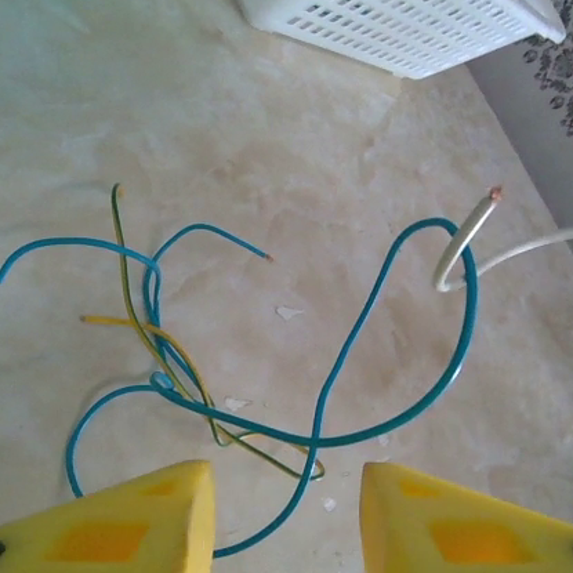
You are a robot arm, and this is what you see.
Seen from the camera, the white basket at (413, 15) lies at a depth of 31 cm.
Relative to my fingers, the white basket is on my right.
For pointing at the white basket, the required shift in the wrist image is up.
